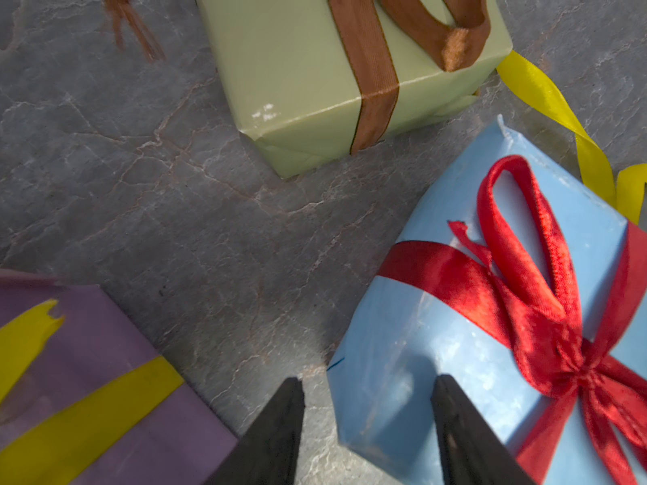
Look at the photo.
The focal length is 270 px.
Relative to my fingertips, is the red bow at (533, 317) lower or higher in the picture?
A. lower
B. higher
B

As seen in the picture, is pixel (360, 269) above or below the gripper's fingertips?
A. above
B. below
A

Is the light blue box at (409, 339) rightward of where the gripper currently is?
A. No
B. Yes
B

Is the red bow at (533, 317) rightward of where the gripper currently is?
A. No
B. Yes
B

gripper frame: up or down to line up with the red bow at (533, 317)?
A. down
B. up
B

